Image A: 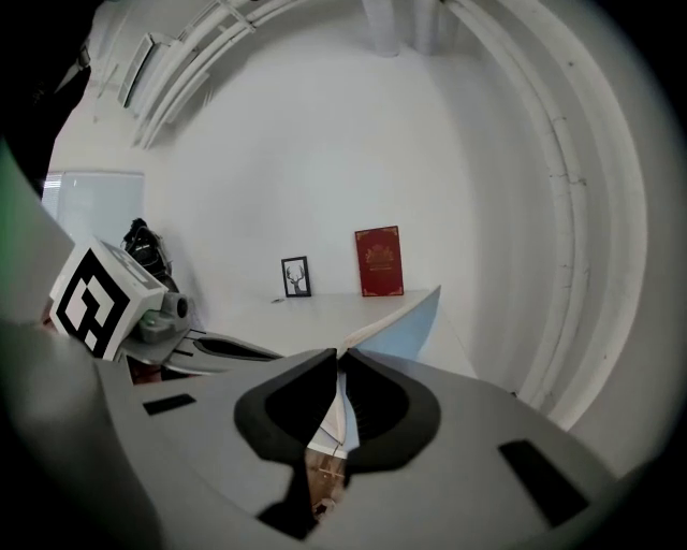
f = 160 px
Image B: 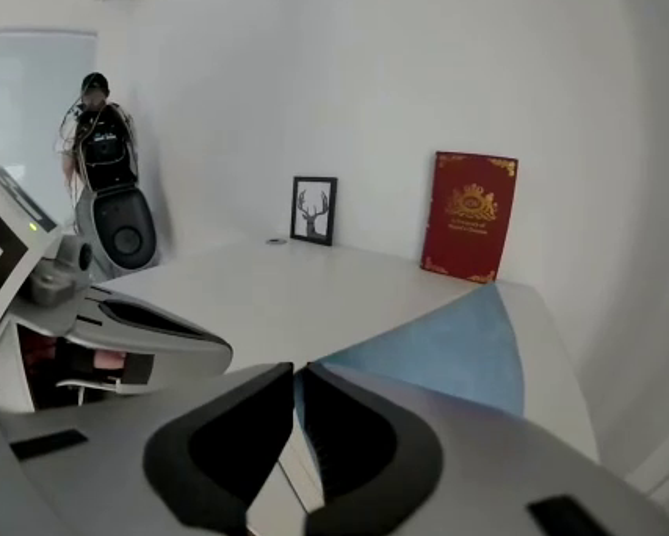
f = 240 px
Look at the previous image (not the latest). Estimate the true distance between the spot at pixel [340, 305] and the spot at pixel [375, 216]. 381 mm
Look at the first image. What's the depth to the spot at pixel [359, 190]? 636 mm
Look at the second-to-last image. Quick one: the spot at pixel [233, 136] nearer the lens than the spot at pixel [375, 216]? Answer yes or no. no
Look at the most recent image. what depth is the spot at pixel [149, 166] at 1207 mm
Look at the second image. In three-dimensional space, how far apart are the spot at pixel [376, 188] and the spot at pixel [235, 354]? 511 mm
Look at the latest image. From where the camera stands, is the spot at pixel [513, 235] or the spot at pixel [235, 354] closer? the spot at pixel [235, 354]
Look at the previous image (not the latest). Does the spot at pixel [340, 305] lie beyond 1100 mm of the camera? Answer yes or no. no
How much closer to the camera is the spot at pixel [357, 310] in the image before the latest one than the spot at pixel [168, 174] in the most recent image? 550 mm
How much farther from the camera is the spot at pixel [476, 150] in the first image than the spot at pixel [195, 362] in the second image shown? 332 mm
